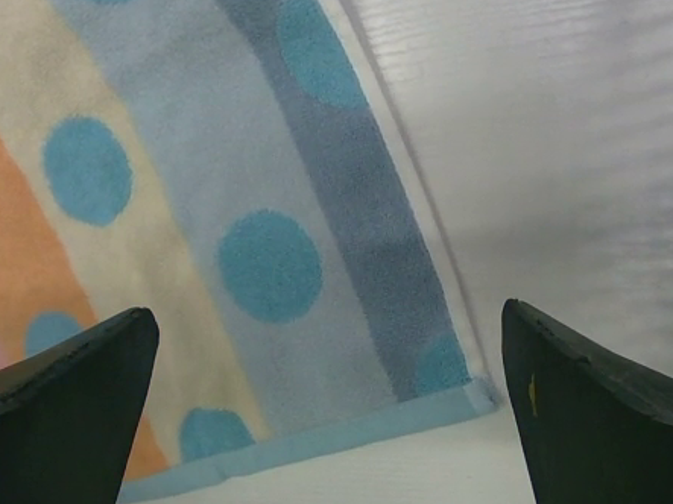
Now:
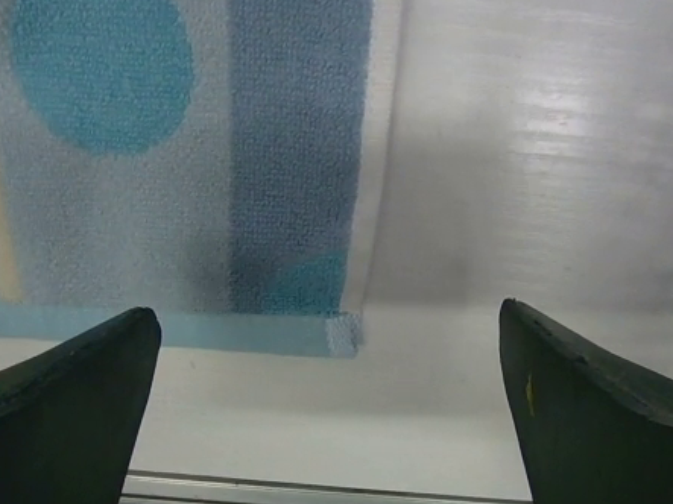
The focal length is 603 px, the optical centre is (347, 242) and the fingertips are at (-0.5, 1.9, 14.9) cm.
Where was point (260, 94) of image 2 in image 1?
[358, 250]
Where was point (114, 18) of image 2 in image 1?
[267, 241]
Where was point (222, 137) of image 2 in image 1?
[347, 284]
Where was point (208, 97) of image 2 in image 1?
[331, 264]
